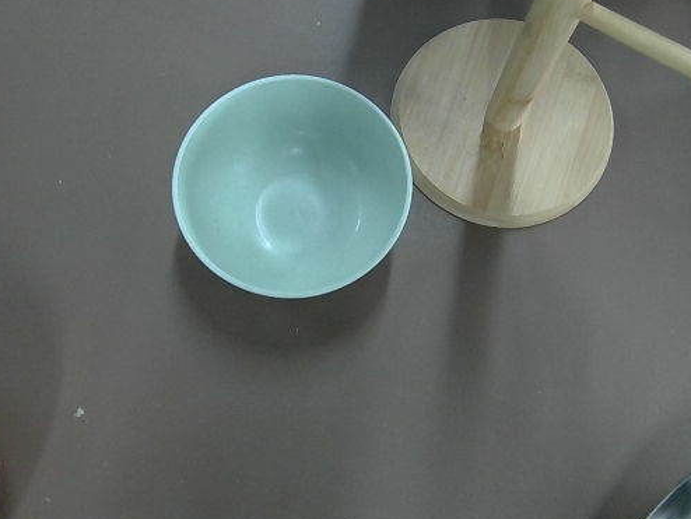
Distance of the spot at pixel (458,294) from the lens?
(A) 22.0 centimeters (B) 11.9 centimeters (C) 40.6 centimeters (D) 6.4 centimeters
(C)
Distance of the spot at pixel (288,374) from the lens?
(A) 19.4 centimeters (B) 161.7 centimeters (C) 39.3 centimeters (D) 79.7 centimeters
(C)
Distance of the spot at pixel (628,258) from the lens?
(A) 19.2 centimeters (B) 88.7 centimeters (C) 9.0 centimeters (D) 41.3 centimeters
(D)
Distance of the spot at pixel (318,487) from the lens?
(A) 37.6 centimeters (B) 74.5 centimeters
(A)
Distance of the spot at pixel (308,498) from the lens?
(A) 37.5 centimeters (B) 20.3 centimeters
(A)
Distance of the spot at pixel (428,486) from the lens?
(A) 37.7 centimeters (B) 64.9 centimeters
(A)
